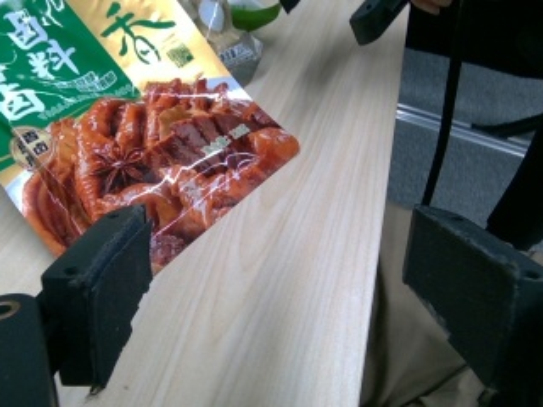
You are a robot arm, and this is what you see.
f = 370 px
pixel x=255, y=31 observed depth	33.9 cm
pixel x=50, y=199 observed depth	17.7 cm
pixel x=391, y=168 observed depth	120.1 cm
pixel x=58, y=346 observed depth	6.4 cm
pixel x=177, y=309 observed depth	17.5 cm
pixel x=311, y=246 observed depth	20.8 cm
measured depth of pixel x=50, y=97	19.9 cm
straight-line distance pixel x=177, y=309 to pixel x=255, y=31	26.8 cm
